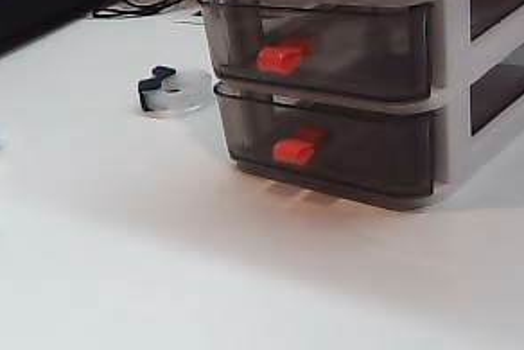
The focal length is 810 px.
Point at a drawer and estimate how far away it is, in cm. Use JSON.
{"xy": [390, 6], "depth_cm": 35.1}
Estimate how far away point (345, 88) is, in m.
0.39
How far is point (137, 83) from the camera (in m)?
0.63
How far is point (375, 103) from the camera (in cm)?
38.1
